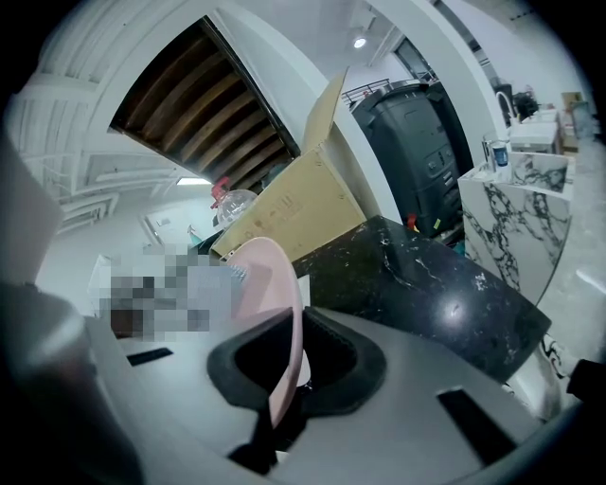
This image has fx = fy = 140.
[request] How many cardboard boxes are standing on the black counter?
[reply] There is one cardboard box on the black counter.
[request] Give an estimate of the distance between the spot at (417, 142) and point (279, 149).
[reply] 1.975 m
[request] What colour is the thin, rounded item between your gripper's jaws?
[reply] Pink.
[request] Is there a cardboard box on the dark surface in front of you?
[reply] Yes, there is.
